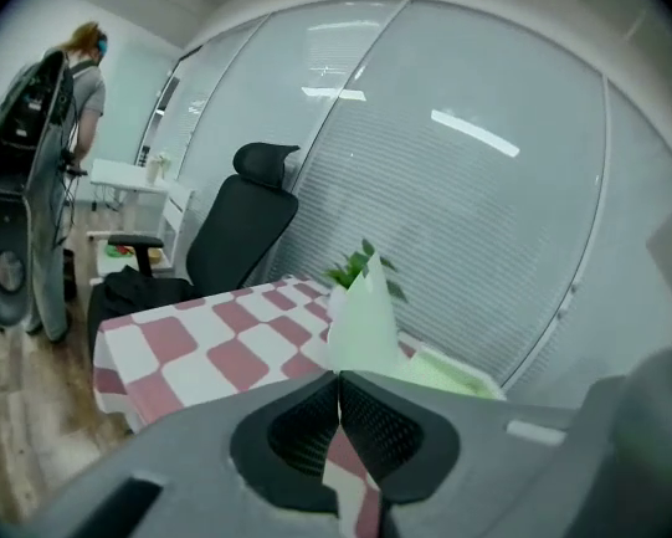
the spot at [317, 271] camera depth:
73 centimetres
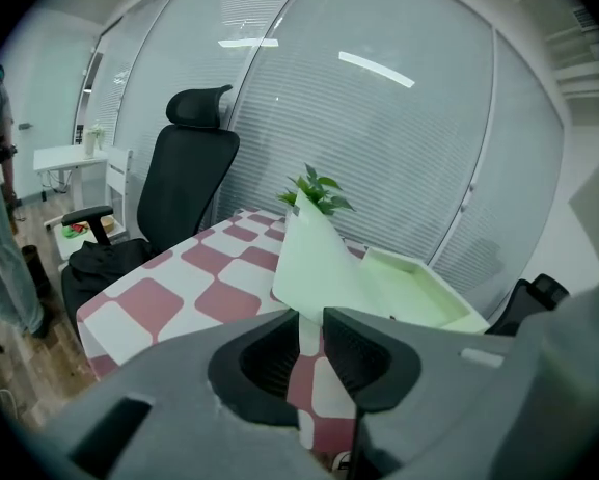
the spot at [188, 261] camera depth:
25 centimetres
